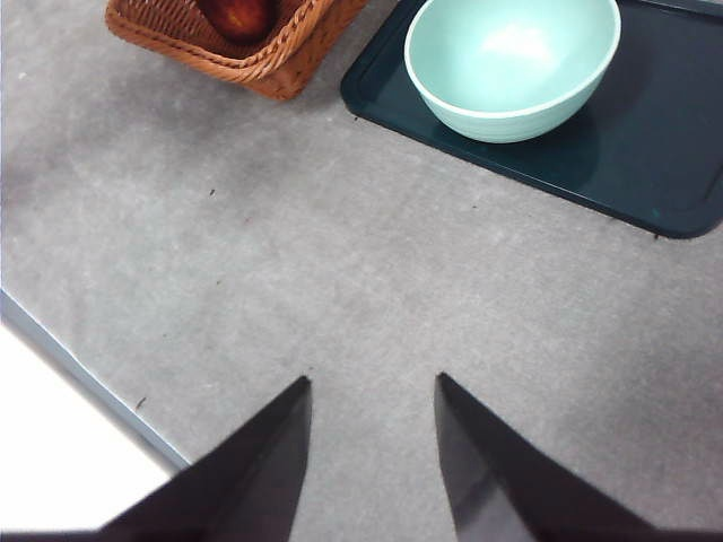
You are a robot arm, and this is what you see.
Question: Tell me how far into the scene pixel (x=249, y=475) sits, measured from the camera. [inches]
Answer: 3.1 inches

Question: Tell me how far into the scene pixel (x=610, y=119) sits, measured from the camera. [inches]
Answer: 12.6 inches

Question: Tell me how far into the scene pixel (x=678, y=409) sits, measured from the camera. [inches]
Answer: 9.9 inches

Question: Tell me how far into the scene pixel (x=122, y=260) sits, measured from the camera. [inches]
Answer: 15.1 inches

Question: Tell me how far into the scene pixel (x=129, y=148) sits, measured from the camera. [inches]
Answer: 17.0 inches

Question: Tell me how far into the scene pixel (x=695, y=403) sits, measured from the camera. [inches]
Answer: 9.8 inches

